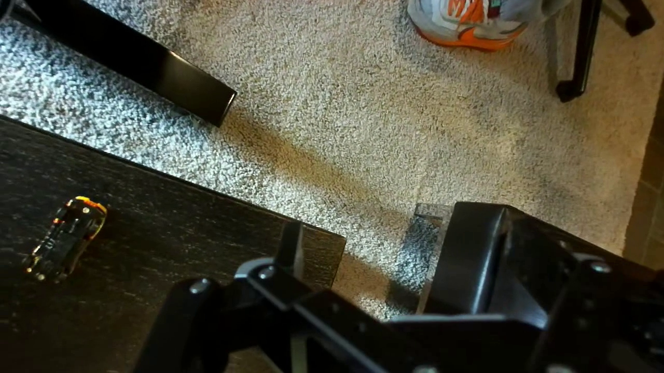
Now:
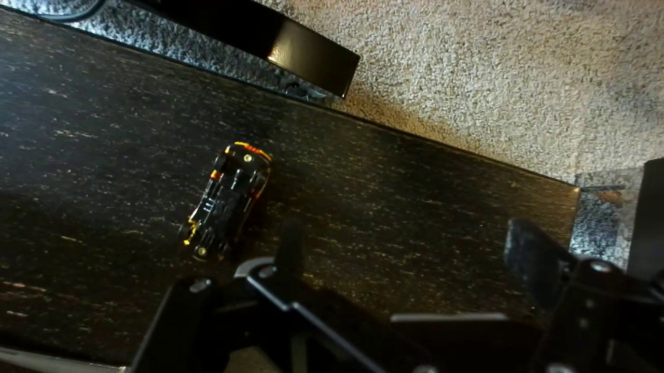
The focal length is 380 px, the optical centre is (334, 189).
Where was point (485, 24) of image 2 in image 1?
[357, 71]
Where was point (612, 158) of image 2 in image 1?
[446, 192]
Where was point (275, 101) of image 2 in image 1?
[116, 165]
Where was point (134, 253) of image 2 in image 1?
out of view
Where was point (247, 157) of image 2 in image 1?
[85, 209]
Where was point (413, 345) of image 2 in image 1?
on the gripper
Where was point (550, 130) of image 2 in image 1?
[401, 165]
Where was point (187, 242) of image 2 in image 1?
[29, 270]
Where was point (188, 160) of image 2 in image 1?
[37, 206]
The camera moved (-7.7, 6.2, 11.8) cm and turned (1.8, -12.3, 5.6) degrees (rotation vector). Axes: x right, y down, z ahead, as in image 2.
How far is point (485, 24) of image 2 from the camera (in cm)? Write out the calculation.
Match in image 1: (357, 71)
Lens distortion: small
Corrected for the turn = (357, 71) rotated by (-1.8, 12.3, -5.6) degrees = (429, 75)
Parallax in x = 429 − 485 = -56 px
Pixels from centre = 429 − 334 = 95 px
Depth = (focal length × move right − pixels from centre × move ahead) / parallax = (380 × (-7.7) − 95 × 11.8) / (-56) = (-2926 − 1121) / (-56) = -4047 / (-56) = 72.3 cm
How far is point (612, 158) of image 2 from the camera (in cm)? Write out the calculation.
Match in image 1: (446, 192)
Lens distortion: small
Corrected for the turn = (446, 192) rotated by (-1.8, 12.3, -5.6) degrees = (542, 189)
Parallax in x = 542 − 612 = -70 px
Pixels from centre = 542 − 334 = 208 px
Depth = (focal length × move right − pixels from centre × move ahead) / parallax = (380 × (-7.7) − 208 × 11.8) / (-70) = (-2926 − 2454.4) / (-70) = -5380.4 / (-70) = 76.9 cm
